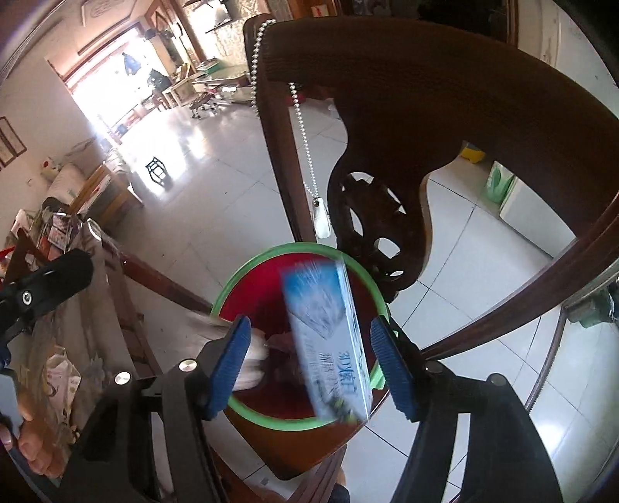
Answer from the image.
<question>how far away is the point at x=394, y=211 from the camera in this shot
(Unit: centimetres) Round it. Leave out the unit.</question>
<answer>25</answer>
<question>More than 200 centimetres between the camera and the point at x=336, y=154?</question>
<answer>no</answer>
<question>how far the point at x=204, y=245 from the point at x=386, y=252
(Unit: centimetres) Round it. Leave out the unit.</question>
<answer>123</answer>
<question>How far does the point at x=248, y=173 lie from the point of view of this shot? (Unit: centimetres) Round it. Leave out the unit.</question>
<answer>154</answer>
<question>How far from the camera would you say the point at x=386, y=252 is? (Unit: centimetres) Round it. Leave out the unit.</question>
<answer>33</answer>
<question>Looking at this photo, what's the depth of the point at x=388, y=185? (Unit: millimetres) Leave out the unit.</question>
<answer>227</answer>
